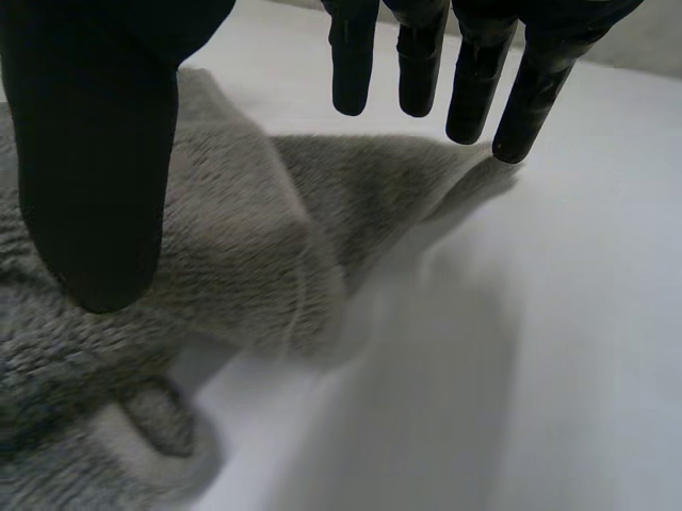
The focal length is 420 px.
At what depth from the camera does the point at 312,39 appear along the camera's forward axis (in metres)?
0.568

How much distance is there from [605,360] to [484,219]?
0.119 m

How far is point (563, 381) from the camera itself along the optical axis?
0.231m

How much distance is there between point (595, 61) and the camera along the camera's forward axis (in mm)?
576

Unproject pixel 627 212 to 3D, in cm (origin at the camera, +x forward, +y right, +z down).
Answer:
(31.7, 22.1, -3.0)

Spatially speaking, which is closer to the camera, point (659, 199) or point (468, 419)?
point (468, 419)

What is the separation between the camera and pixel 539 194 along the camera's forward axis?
0.326 metres

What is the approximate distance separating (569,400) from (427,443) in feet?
0.271

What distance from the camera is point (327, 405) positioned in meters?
0.219

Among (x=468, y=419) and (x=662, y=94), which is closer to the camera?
(x=468, y=419)

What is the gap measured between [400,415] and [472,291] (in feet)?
0.314

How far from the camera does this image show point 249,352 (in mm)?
235

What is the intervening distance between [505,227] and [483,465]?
16.6 centimetres

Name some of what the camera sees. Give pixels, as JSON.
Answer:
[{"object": "cloth", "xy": [256, 266]}]

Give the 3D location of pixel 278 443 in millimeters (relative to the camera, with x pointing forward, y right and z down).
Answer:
(207, -29, 95)

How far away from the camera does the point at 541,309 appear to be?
0.856 feet

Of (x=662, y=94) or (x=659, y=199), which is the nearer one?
(x=659, y=199)

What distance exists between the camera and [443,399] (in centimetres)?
22.3
